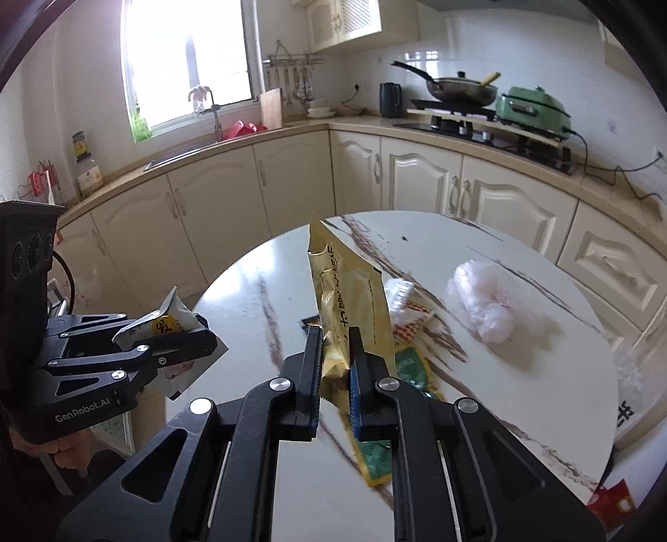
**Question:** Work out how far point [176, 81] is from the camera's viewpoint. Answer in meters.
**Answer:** 1.133 m.

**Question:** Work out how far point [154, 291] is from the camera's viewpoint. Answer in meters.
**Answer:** 1.147 m.

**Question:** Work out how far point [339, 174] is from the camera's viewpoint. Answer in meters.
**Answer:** 1.365 m.

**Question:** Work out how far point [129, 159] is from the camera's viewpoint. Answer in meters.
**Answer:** 1.144 m.

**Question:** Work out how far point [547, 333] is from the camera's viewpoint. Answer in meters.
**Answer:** 0.223 m.

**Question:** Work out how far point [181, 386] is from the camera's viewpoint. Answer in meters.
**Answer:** 0.147 m.

